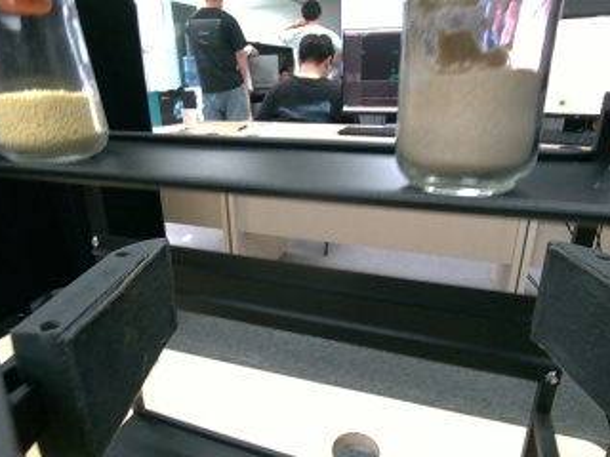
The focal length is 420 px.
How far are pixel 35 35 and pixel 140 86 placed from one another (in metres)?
1.18

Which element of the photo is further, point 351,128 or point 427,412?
point 351,128

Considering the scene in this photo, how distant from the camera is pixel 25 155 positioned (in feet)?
0.82

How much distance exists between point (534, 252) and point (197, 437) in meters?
1.28

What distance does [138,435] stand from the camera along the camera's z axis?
1.357 feet

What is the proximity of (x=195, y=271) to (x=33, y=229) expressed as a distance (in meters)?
1.36

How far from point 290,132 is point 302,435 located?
1.52 metres

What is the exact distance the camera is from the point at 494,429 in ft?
1.39

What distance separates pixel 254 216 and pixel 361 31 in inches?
36.32

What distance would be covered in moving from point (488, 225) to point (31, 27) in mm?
1386

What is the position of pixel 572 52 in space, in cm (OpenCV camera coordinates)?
(99.6, -65.5, 150.9)

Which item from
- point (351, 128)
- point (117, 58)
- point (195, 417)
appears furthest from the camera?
point (351, 128)

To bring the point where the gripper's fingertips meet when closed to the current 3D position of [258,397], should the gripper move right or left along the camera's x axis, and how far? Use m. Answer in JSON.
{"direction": "left", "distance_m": 0.064}

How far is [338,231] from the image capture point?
164.7cm

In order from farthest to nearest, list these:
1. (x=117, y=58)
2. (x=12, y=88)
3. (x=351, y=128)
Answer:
(x=351, y=128) → (x=117, y=58) → (x=12, y=88)

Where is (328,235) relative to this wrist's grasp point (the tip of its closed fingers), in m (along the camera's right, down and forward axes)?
(0.086, 0.019, 1.563)

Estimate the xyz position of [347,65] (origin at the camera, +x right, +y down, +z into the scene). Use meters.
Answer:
(0.191, -0.722, 1.833)

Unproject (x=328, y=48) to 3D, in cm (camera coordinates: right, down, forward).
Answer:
(12.2, -91.1, 209.2)

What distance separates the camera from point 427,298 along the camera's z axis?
263 millimetres

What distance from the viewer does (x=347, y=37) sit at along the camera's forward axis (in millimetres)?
1800

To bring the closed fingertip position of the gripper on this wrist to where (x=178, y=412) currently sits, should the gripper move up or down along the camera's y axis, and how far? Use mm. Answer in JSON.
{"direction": "down", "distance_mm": 190}

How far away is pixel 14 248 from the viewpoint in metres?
1.36

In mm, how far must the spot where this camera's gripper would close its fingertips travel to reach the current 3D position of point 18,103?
231

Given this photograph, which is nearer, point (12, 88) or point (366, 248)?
point (12, 88)

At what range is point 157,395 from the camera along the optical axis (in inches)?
18.58

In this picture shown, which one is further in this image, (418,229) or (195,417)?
(418,229)

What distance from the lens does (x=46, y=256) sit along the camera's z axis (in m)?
1.47
